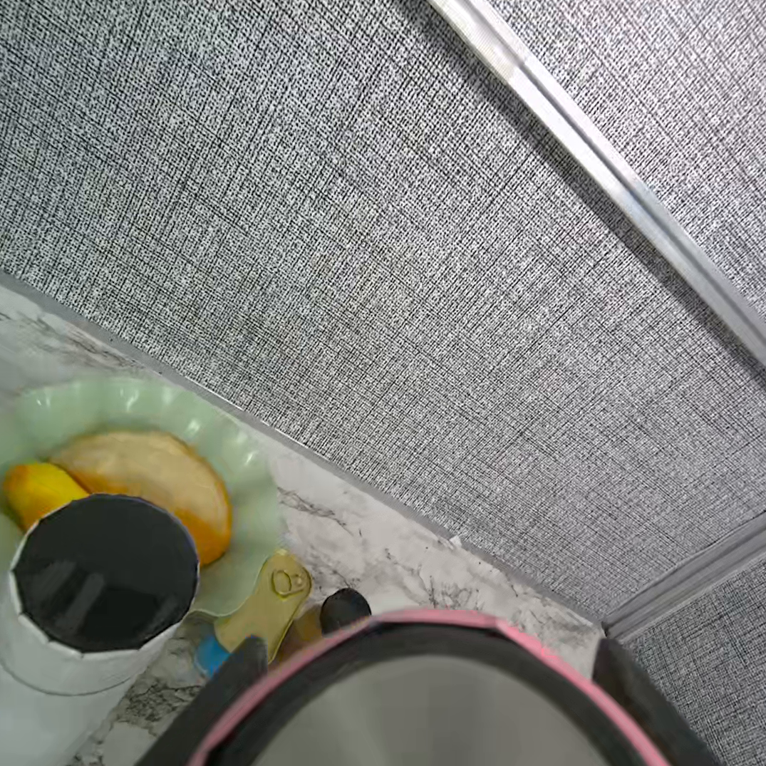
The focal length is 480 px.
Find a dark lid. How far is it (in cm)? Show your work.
Position in the image: (107, 567)
Endpoints: (62, 507), (151, 638)
Span in pixels = sqrt((151 - 62)^2 + (638 - 507)^2) = 158 px
Actual span: about 5.7 cm
Depth = focal length * actual span / span in pixels = 480 * 5.7 / 158 = 17.3 cm
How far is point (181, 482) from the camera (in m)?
0.397
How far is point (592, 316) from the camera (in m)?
0.582
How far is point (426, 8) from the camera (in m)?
0.419
